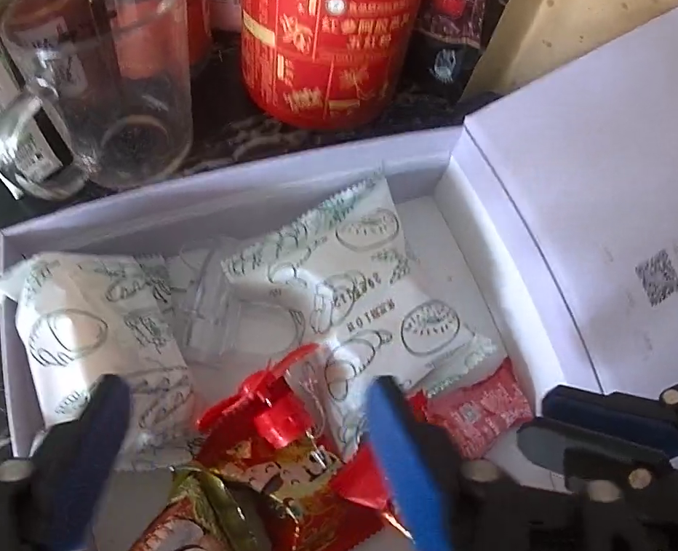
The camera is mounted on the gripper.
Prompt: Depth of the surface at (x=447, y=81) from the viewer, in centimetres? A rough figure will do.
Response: 29 centimetres

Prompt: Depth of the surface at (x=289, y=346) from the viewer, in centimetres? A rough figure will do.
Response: 20 centimetres

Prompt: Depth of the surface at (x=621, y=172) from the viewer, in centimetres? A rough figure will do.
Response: 17 centimetres

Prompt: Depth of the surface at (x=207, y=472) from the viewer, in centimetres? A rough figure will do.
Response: 14 centimetres

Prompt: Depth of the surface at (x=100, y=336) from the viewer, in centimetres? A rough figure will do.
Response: 13 centimetres

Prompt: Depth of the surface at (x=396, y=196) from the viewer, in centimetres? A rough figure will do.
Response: 24 centimetres

